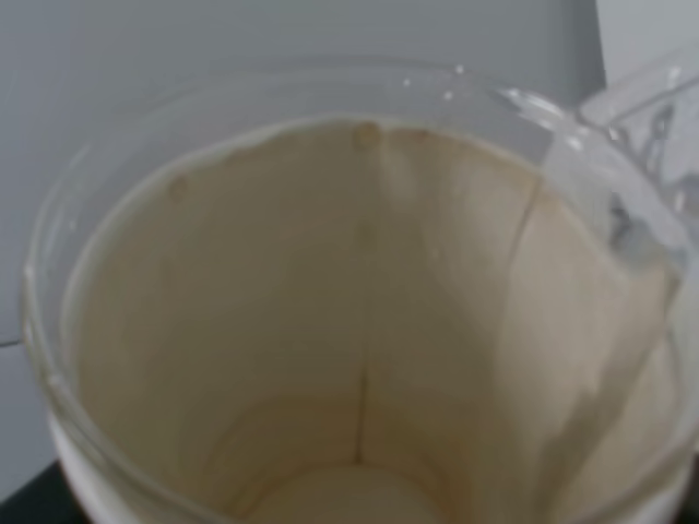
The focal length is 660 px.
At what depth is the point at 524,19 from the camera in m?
0.40

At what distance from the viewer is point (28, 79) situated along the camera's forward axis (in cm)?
36.3

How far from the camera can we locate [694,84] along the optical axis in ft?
0.93

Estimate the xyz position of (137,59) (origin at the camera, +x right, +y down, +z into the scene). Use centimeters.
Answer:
(-11.7, -11.0, 37.1)

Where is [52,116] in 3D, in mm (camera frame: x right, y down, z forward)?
(-161, -78, 367)

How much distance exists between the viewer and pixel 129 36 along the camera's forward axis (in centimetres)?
36.9

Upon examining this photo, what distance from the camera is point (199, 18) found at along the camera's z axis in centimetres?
37.5

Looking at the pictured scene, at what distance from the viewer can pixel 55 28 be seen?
0.36m

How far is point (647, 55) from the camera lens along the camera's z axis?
0.32 meters

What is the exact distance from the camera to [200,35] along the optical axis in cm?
37.6

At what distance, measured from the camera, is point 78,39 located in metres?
0.37
